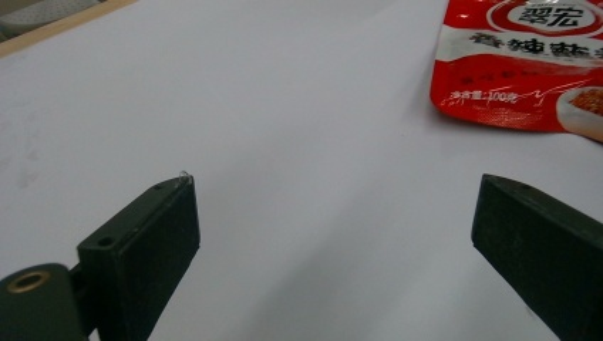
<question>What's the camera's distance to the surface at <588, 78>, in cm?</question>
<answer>18.1 centimeters</answer>
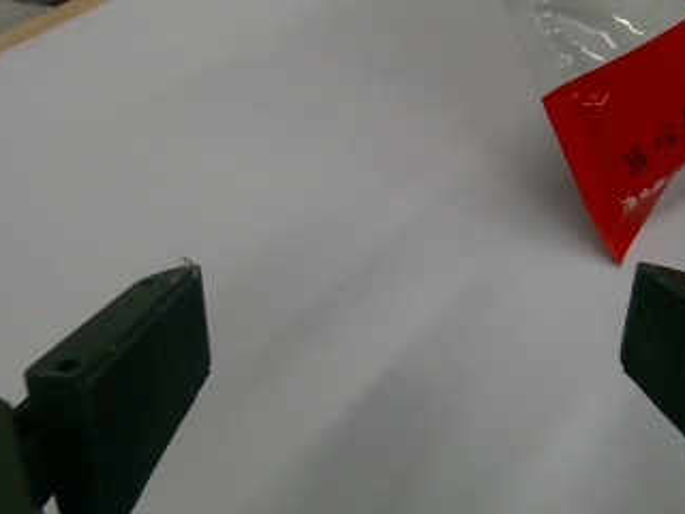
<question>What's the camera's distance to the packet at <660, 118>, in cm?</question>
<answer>16.3 centimeters</answer>
